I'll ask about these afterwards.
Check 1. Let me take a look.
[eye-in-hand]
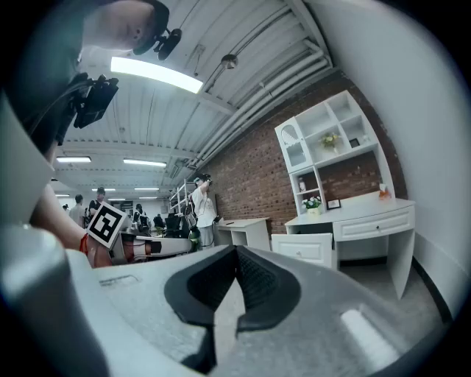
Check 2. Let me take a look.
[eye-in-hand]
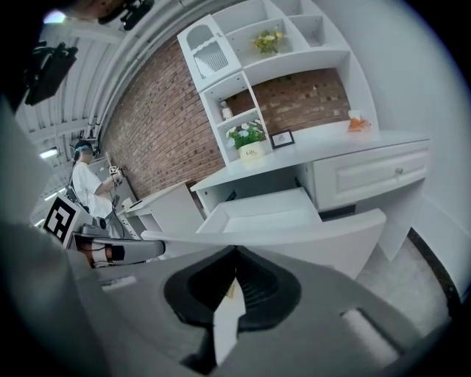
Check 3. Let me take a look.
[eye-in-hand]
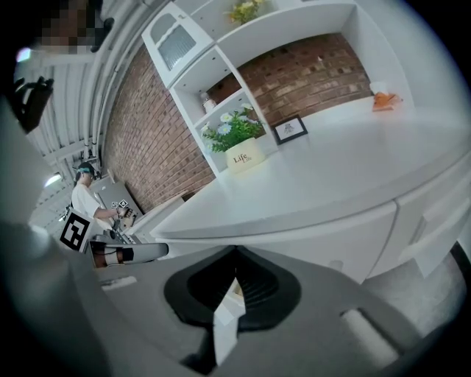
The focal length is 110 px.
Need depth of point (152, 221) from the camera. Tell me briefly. About 2 feet.
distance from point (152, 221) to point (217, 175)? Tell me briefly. Just about 2 feet.
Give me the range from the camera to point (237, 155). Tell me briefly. Approximately 1 foot.
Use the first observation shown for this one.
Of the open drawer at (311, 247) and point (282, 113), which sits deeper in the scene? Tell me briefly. Probably point (282, 113).
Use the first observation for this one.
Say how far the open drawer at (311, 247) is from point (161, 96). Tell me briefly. That's roughly 9 feet.
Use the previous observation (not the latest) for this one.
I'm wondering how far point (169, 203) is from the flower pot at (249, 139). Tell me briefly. It's about 3 feet.
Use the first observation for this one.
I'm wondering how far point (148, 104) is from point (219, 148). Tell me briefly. My estimate is 6 feet.
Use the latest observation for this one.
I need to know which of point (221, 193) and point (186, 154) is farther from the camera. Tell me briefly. Point (186, 154) is the farther one.
